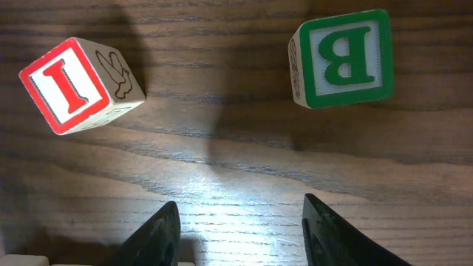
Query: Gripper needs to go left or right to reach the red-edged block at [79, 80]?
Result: left
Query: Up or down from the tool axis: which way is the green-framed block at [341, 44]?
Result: up
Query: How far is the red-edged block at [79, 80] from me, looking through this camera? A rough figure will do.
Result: 0.09 m
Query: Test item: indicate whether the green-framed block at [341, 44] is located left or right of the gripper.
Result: right
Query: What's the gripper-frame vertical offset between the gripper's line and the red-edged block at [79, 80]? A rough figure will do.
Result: up: 0.05 m
